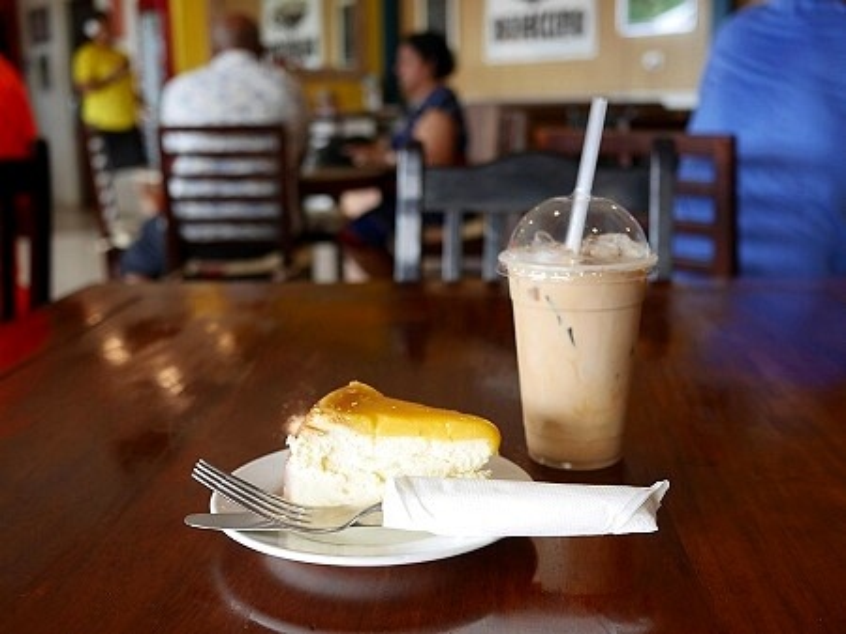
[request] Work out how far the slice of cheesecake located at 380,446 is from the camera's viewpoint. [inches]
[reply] 32.5 in
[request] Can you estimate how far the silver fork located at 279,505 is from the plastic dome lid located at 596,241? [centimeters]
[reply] 25.2 cm
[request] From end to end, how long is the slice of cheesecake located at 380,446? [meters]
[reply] 0.112 m
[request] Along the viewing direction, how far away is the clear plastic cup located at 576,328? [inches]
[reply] 36.2 in
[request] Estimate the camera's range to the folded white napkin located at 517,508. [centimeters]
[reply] 78.2 cm
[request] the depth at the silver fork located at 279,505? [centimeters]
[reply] 82.0 cm
